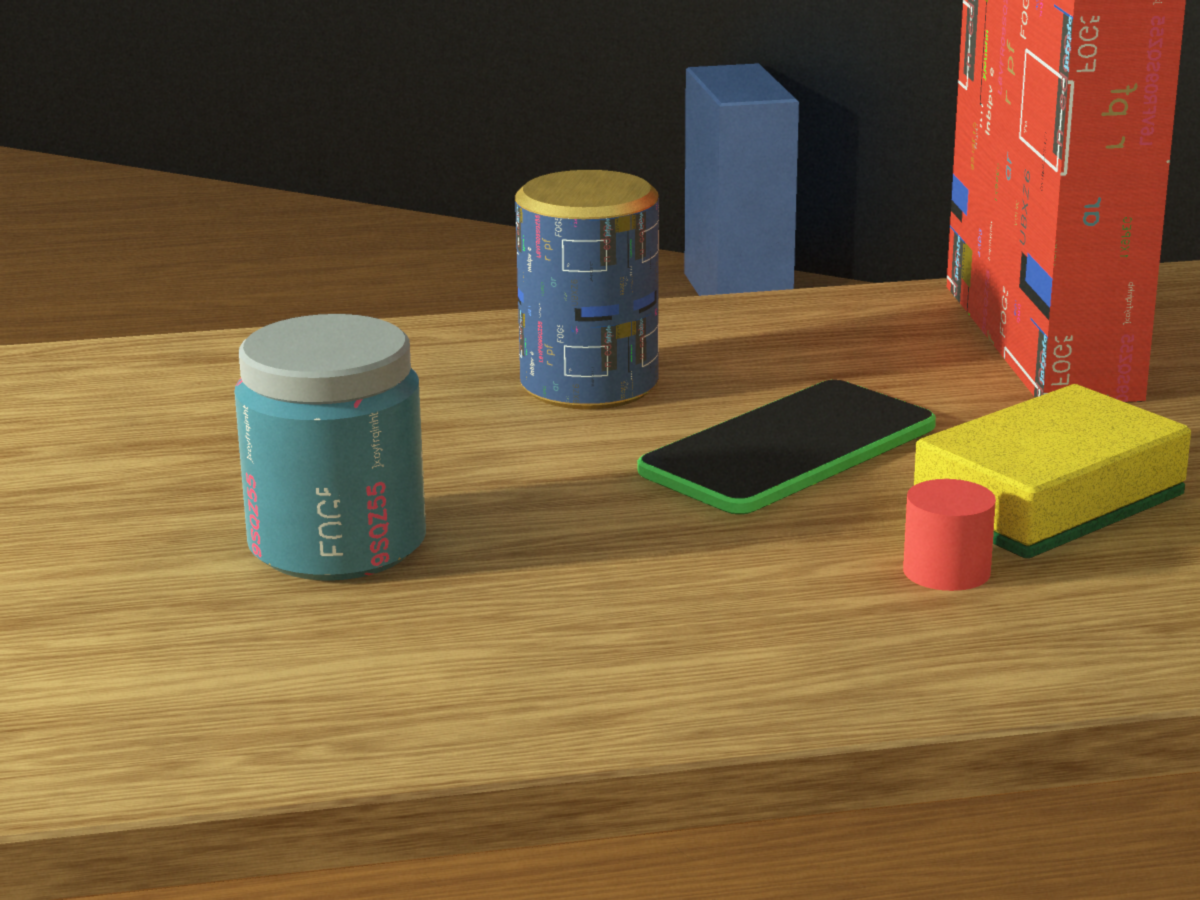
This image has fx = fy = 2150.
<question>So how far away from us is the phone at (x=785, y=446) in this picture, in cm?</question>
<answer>Around 106 centimeters</answer>
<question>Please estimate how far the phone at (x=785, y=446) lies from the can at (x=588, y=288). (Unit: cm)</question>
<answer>Around 13 centimeters</answer>
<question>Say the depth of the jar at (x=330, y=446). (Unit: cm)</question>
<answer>Around 92 centimeters</answer>
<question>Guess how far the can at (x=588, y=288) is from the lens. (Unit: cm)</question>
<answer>Around 109 centimeters</answer>
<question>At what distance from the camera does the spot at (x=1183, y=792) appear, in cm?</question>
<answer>Around 218 centimeters</answer>
